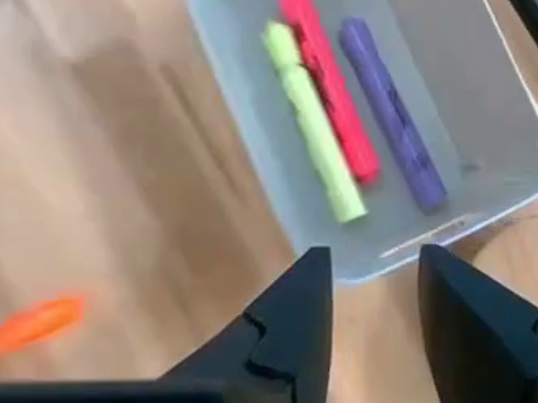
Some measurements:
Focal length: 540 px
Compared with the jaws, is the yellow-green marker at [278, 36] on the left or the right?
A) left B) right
A

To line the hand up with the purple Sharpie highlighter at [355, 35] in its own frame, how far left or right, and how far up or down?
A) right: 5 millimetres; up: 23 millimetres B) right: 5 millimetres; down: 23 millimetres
A

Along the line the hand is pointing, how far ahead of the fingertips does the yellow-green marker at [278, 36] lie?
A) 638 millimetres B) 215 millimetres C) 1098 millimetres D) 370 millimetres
B

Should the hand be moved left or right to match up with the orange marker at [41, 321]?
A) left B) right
A

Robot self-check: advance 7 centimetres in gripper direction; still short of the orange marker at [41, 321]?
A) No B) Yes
B

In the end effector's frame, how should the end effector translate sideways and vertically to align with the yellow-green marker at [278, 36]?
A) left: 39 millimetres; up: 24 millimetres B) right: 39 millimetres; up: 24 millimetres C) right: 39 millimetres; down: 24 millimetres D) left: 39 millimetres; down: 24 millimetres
A

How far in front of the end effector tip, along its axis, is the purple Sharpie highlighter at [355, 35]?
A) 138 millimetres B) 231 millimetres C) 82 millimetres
B

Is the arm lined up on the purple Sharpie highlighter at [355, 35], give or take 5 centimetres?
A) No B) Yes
B

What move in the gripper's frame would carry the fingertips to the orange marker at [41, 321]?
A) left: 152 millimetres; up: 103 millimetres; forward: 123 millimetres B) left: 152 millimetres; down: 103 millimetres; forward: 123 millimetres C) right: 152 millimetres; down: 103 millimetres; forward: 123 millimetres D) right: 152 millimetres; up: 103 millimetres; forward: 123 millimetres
B

